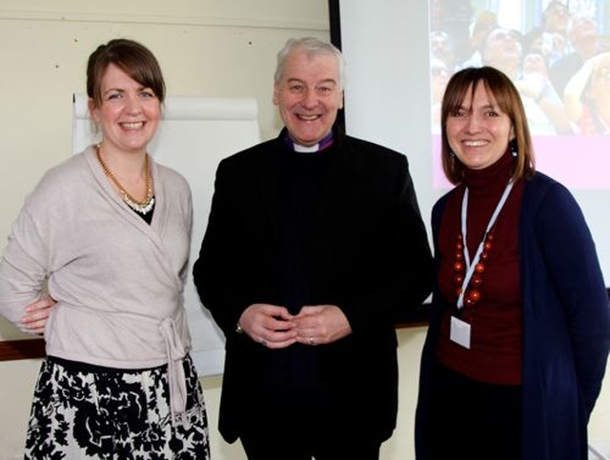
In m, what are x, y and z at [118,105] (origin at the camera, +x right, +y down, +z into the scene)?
(-0.44, -0.29, 1.36)

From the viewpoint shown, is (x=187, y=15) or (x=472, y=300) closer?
(x=472, y=300)

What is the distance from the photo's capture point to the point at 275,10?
7.72 ft

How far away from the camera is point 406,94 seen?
2.10m

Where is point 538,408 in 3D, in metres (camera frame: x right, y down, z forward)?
(0.52, 0.39, 1.27)

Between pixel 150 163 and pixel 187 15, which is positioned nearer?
pixel 150 163

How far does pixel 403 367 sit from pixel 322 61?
1.58 m

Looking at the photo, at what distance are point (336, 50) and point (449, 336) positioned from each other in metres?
0.80

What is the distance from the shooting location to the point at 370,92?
207 centimetres

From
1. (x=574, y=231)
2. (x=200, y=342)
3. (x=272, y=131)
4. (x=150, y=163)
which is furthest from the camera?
(x=272, y=131)

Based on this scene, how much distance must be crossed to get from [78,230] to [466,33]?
1582 millimetres

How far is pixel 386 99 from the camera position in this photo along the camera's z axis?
2.08m

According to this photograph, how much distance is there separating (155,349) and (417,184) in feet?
3.99

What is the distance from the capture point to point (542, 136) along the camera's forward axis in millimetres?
2227

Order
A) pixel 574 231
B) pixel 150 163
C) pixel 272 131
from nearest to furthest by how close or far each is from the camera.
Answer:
pixel 574 231, pixel 150 163, pixel 272 131

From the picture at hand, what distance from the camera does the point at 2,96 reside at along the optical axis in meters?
2.10

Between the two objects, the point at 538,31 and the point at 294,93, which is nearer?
the point at 294,93

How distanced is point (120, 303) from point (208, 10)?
4.58 ft

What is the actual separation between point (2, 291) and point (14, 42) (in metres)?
1.14

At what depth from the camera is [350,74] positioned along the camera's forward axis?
204cm

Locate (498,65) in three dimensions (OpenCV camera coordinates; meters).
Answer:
(0.73, -0.63, 2.20)

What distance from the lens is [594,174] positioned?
2285 millimetres

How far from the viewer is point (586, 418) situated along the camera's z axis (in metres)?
1.37
